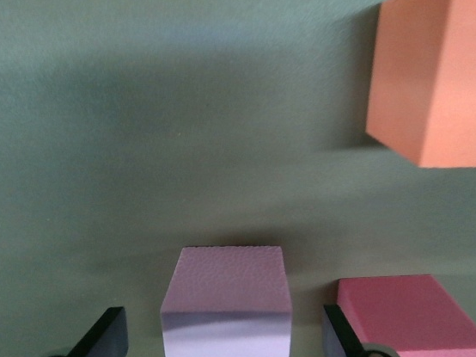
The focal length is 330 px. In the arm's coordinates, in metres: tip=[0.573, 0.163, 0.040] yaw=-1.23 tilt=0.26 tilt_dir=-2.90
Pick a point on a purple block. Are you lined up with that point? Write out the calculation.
Purple block: at (225, 317)
Where the gripper would land: (225, 310)
Offset right in the picture ≈ 0.002 m
Offset up in the picture ≈ 0.013 m (measured in the arm's xy plane; from this camera angle, the point appears below the landing spot)
Picture right, in the arm's axes = (cos(yaw), sin(yaw)) = (cos(-1.23), sin(-1.23)) = (0.334, -0.942)
Picture up, in the arm's axes = (-sin(yaw), cos(yaw)) = (0.942, 0.334)
Move = offset right × picture right + offset up × picture up = 0.002 × (0.334, -0.942) + 0.013 × (0.942, 0.334) = (0.013, 0.002) m
Goal = tip + move = (0.573, 0.163) + (0.013, 0.002) = (0.586, 0.165) m
Distance to move = √(0.013² + 0.002²) = 0.013 m
Lined up (within 0.02 m)? 0.013 < 0.02, so yes
